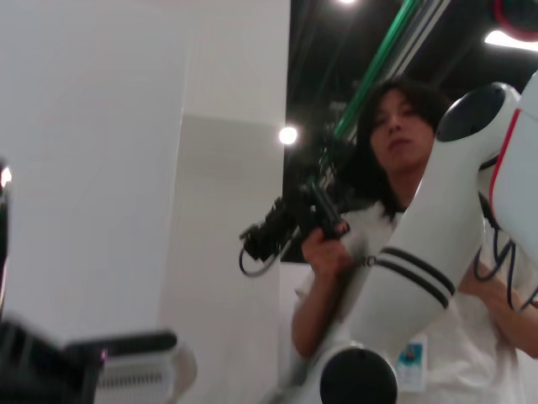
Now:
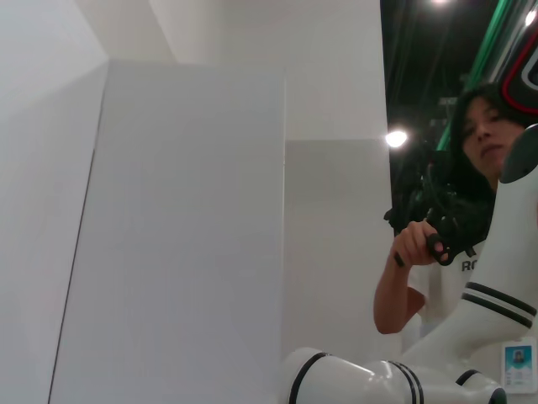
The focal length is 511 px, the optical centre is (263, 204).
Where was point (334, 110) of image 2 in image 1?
[235, 91]
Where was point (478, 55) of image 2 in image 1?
[372, 64]
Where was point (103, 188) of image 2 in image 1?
out of view
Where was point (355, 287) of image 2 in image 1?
[239, 275]
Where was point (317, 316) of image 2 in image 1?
[197, 303]
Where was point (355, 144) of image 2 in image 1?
[252, 128]
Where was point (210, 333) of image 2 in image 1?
[73, 313]
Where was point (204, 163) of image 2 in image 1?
[85, 113]
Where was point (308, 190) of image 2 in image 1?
[200, 170]
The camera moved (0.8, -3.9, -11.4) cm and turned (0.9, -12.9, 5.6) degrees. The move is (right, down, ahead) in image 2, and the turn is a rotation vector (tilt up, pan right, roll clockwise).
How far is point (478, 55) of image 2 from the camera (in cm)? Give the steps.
Match in image 1: (372, 64)
Lens distortion: small
Corrected for the turn = (372, 64) rotated by (-0.9, 12.9, -5.6) degrees = (484, 46)
Disparity in y = 46 - 55 = -9 px, too small to triangulate
Estimated depth ≈ 398.1 cm
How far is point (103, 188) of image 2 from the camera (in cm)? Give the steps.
Match in image 1: out of view, so can't triangulate
Estimated depth ≈ 101.8 cm
